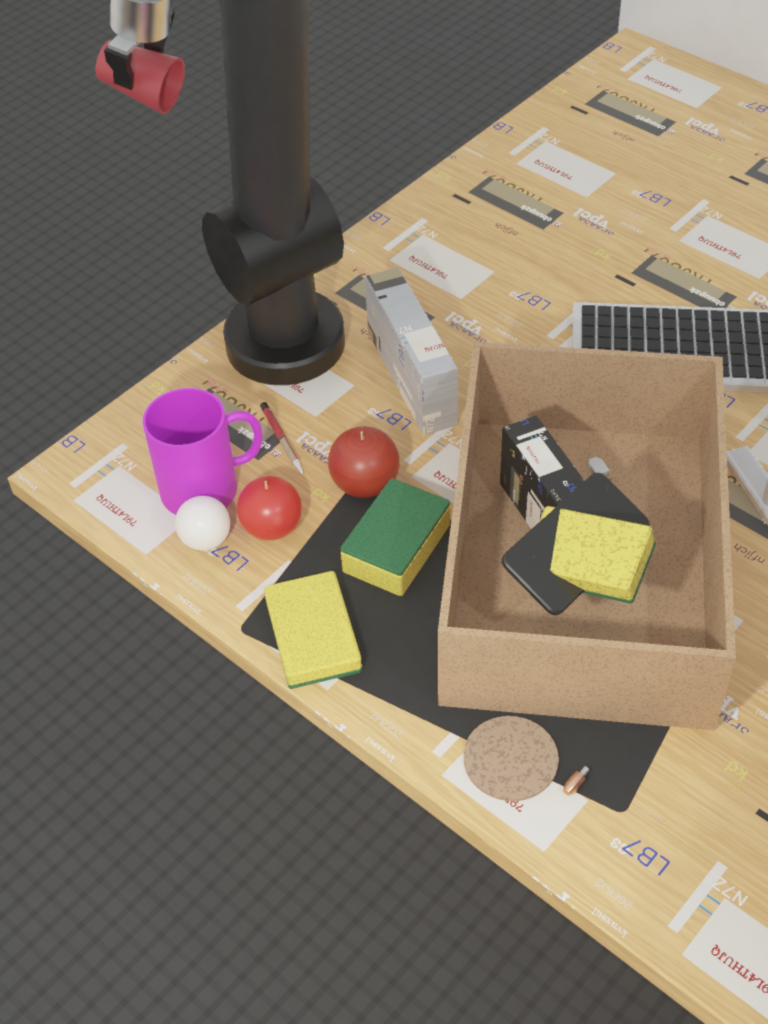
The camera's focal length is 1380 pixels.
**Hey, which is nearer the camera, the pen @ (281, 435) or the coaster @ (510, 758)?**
the coaster

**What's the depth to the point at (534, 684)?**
1.27 m

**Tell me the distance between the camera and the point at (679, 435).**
1.52 m

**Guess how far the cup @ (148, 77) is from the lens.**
1.60 m

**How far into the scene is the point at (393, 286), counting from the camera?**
1.57 m

